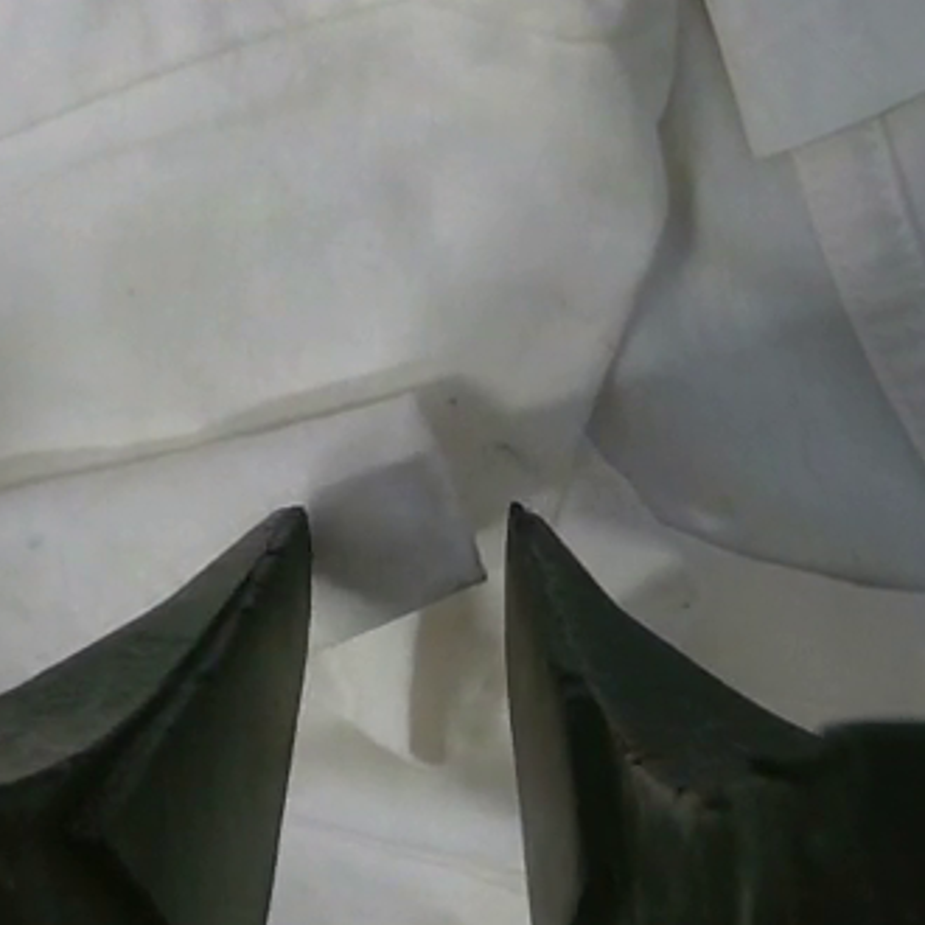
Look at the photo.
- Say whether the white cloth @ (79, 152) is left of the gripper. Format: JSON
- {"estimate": true}
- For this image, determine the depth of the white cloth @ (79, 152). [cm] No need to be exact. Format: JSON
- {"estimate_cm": 16}
